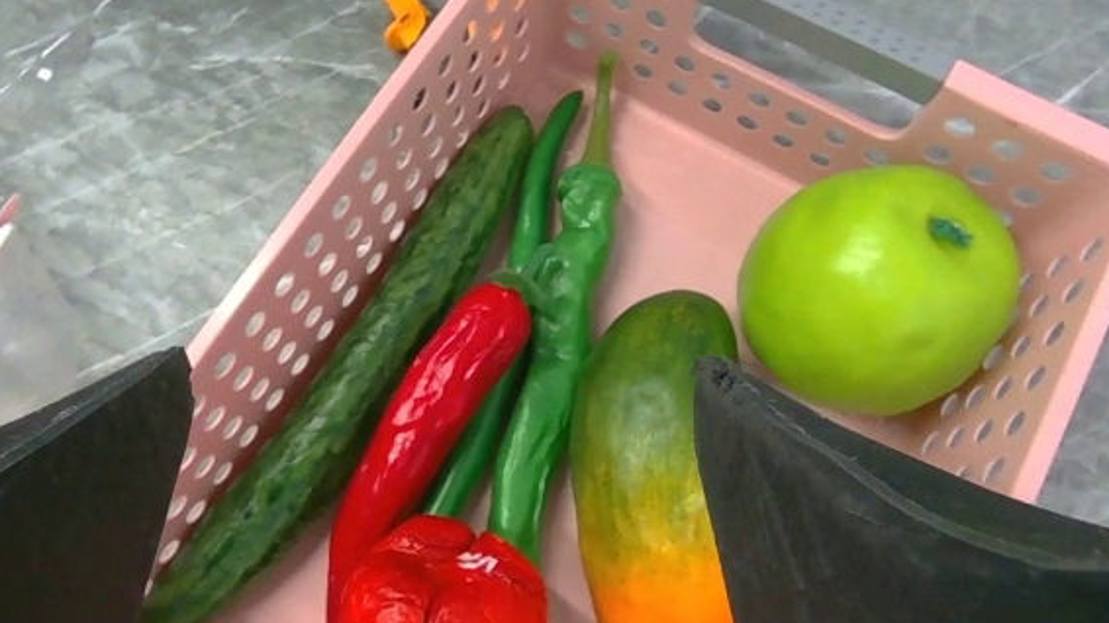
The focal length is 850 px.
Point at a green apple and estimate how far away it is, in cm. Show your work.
Pixel: (882, 273)
Opposite edges: (789, 198), (967, 377)
Size in pixels = sqrt((967 - 789)^2 + (377 - 198)^2) = 252 px
Physical size ≈ 7.4 cm
Depth = focal length * physical size / size in pixels = 850 * 7.4 / 252 = 25.0 cm
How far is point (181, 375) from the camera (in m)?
0.148
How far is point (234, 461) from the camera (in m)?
0.289
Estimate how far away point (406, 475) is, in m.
0.271
